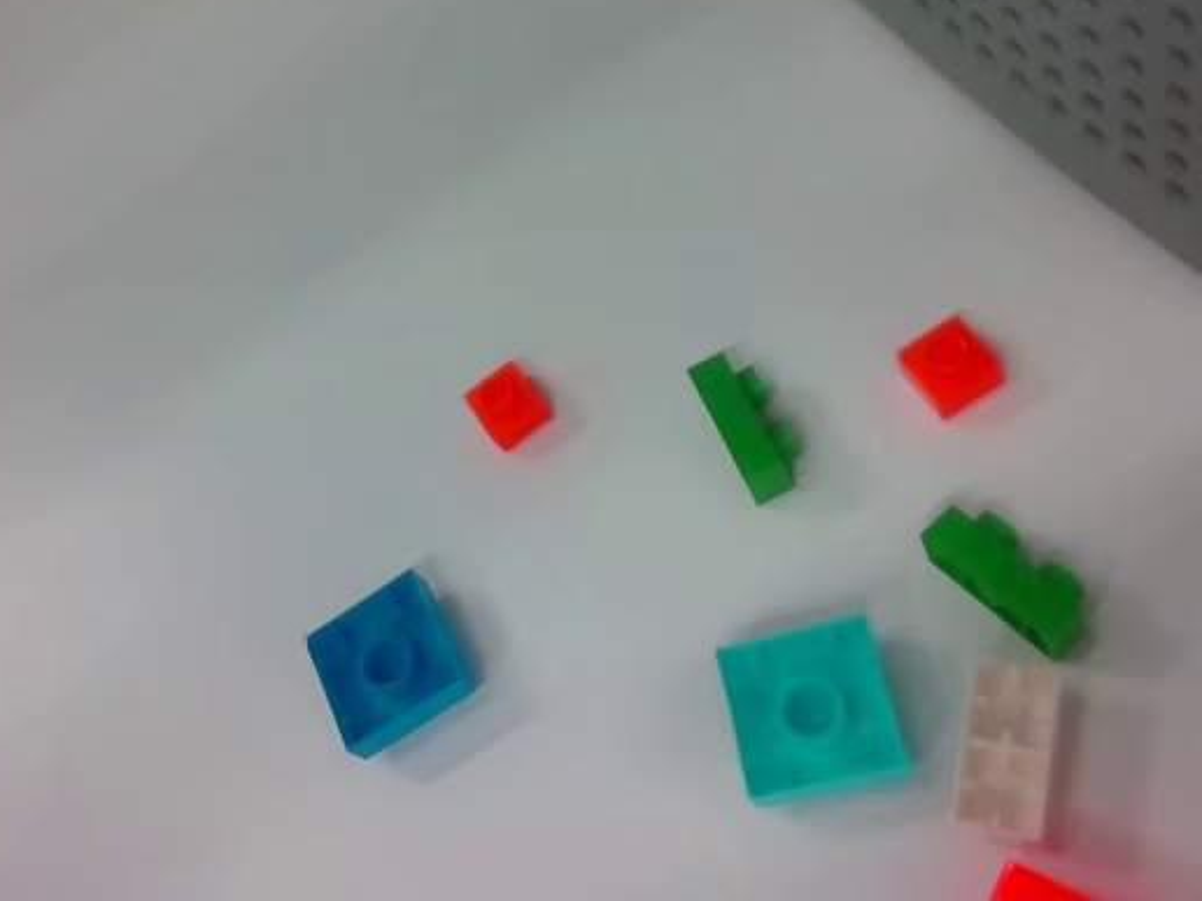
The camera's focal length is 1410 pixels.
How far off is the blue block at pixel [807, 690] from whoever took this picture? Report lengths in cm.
28.5cm
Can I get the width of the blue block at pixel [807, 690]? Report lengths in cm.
3.1cm
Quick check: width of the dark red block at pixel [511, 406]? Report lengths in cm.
1.6cm
